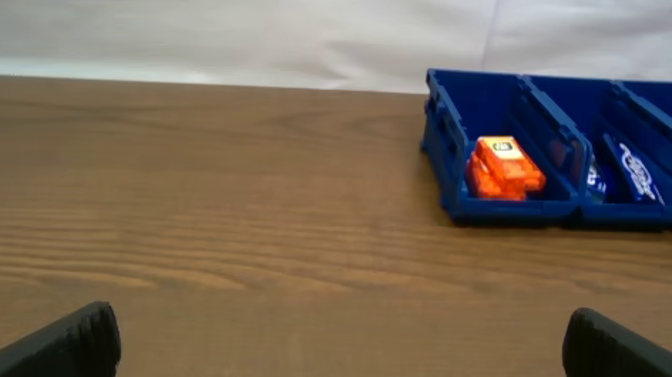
I'd like the distance from the camera to point (67, 275). In metres, please. Just the number. -> 0.321
Need depth of the tray @ (513, 209) from the camera. In metres, please. Just the number. -> 0.368
between point (373, 152) and point (484, 205) which is further from camera -> point (373, 152)
Range to point (32, 249) in metres? Just the number. -> 0.338
Say which is nearer to the lens: point (563, 66) or point (279, 290). -> point (279, 290)
